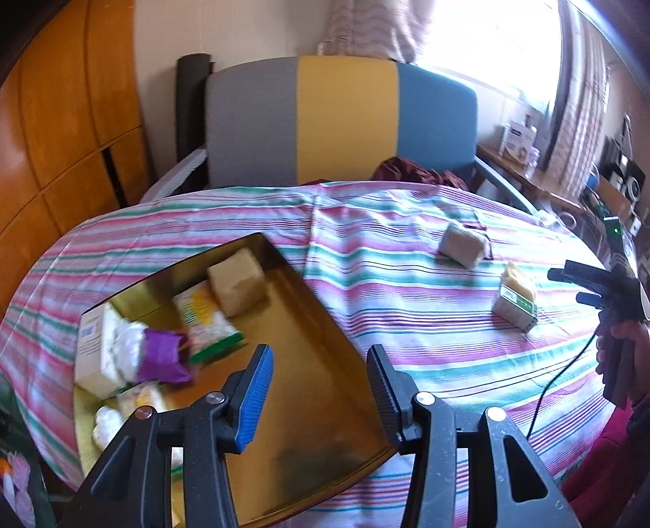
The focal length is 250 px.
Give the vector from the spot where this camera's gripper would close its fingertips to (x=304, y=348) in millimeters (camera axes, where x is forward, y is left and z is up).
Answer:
(117, 15, -32)

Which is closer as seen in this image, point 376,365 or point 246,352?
point 376,365

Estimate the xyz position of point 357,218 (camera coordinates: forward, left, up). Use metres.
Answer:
(0.408, -0.064, 0.110)

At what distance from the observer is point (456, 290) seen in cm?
30.8

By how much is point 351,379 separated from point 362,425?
4.6 centimetres

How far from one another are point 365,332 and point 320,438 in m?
0.121

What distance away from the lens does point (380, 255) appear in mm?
347

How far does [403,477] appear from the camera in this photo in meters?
0.155

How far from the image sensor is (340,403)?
20.8 centimetres

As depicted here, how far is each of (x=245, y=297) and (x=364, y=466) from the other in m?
0.204

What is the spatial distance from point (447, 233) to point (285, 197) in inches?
11.68

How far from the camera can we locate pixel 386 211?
428mm

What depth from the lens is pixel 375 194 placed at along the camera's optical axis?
17.70 inches

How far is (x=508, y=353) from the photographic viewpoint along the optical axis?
0.776 feet

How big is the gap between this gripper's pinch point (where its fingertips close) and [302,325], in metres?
0.136

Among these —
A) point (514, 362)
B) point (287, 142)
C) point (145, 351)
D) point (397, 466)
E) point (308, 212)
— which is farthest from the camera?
point (287, 142)

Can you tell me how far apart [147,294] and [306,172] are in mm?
797

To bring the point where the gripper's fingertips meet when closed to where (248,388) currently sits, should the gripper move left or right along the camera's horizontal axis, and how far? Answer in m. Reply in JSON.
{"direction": "left", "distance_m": 0.024}

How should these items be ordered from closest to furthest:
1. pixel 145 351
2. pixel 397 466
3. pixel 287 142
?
pixel 397 466 → pixel 145 351 → pixel 287 142

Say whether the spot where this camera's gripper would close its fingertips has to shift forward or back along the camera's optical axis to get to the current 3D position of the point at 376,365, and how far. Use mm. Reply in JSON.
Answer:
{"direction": "back", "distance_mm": 38}

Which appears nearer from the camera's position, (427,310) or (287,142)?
(427,310)

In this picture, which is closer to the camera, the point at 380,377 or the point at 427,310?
the point at 380,377

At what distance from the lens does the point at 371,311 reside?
27.9cm

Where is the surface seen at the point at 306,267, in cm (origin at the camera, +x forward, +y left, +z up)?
(32.1, 1.7, 2.1)

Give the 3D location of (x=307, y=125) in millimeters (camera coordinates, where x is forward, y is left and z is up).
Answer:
(791, 45, 585)

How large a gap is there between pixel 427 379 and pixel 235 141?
39.04 inches

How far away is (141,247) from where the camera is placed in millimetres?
375
